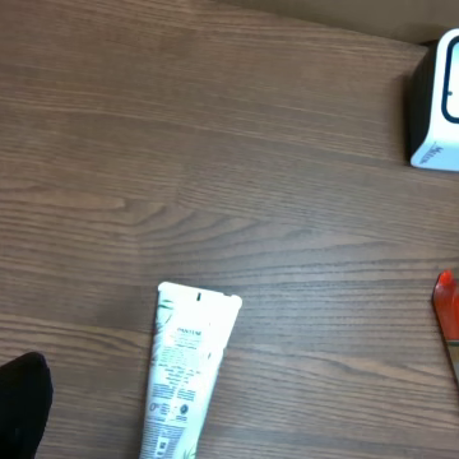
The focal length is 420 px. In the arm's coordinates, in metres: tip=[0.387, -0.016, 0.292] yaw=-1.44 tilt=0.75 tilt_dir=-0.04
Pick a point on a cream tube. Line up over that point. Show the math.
Cream tube: at (196, 314)
Where the gripper would land: (209, 355)
Gap right in the image ≈ -0.012 m
Gap up in the image ≈ 0.035 m
Image right, in the arm's axes = (cos(yaw), sin(yaw)) = (cos(-1.44), sin(-1.44)) = (0.130, -0.991)
Image up, in the arm's axes = (-sin(yaw), cos(yaw)) = (0.991, 0.130)
Move = gap right × image right + gap up × image up = -0.012 × (0.130, -0.991) + 0.035 × (0.991, 0.130) = (0.033, 0.016) m
Goal = tip + move = (0.387, -0.016) + (0.033, 0.016) = (0.420, 0.000) m
Distance to move = √(0.033² + 0.016²) = 0.037 m
Lined up to begin with (within 0.02 m)? 0.037 ≥ 0.02, so no
